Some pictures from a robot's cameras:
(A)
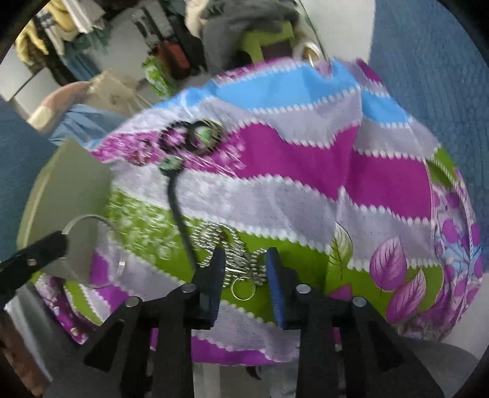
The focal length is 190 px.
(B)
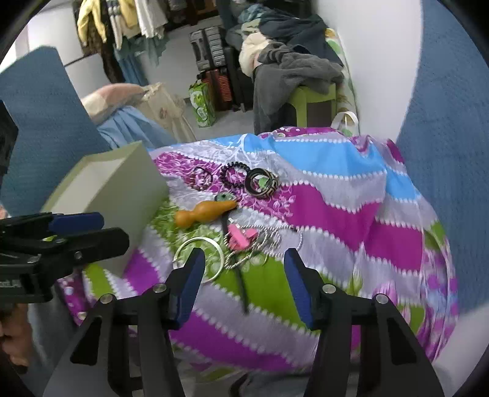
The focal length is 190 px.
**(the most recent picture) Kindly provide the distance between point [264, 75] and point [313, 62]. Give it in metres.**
0.215 m

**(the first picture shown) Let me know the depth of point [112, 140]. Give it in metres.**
0.269 m

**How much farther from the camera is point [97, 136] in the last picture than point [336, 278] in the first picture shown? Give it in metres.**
0.276 m

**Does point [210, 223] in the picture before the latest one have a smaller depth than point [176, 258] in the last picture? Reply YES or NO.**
YES

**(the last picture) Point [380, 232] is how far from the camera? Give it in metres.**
0.191 m

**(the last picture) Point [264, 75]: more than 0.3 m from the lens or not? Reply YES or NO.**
YES

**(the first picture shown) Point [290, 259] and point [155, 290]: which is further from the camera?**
point [155, 290]

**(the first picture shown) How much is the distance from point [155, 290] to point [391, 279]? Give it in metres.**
0.202 m

